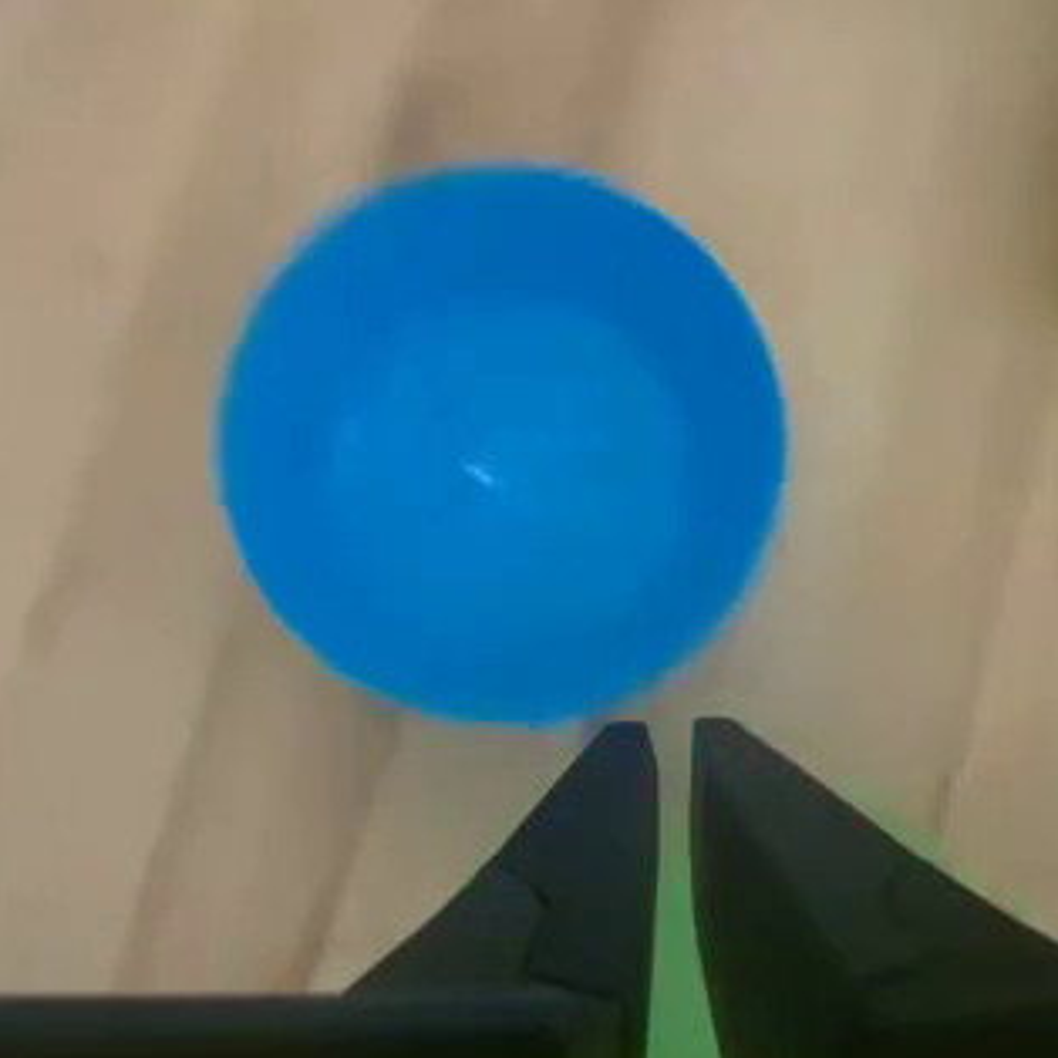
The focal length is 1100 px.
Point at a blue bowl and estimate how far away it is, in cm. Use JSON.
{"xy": [503, 419], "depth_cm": 27.2}
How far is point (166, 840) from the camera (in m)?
0.261
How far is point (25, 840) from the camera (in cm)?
25.9
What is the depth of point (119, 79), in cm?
27.9
